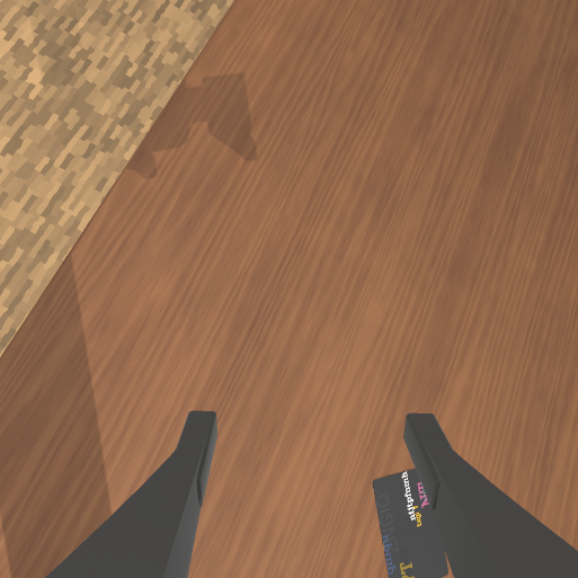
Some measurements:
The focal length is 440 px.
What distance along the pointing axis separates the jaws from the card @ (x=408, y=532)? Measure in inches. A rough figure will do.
Around 5 in forward.

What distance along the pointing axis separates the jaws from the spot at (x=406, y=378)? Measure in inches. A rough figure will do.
Around 8 in forward.

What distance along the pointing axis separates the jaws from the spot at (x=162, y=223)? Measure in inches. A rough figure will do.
Around 8 in forward.

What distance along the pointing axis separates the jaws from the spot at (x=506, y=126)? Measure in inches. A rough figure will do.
Around 15 in forward.

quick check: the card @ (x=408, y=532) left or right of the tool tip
I'm going with right.

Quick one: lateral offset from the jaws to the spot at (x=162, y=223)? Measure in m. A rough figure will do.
For the spot at (x=162, y=223): 0.10 m to the left.

